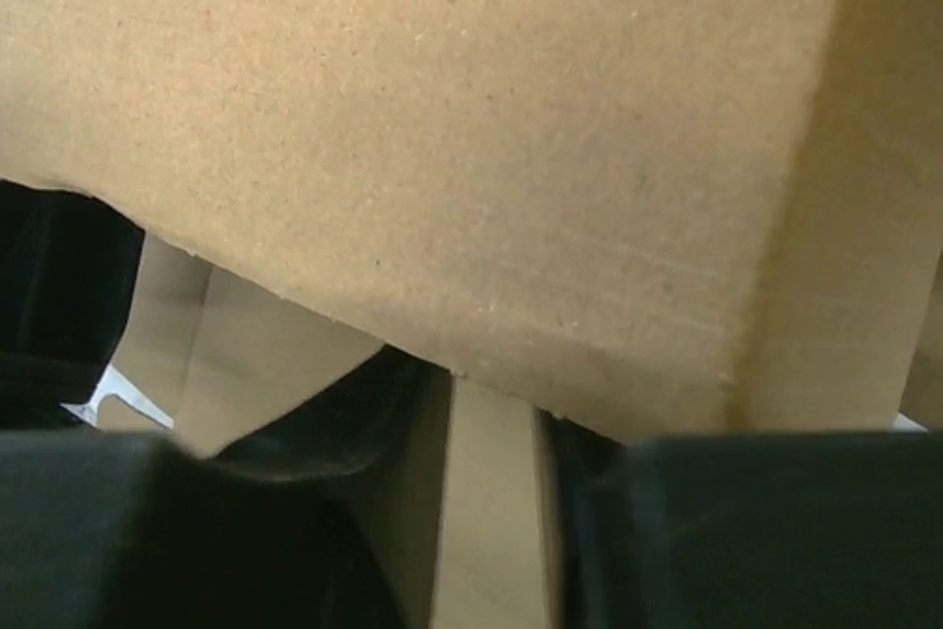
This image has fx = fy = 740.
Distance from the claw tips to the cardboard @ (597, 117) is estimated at 9 cm.
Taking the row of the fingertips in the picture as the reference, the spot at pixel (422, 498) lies below it.
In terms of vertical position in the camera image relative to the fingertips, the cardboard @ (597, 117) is further up.
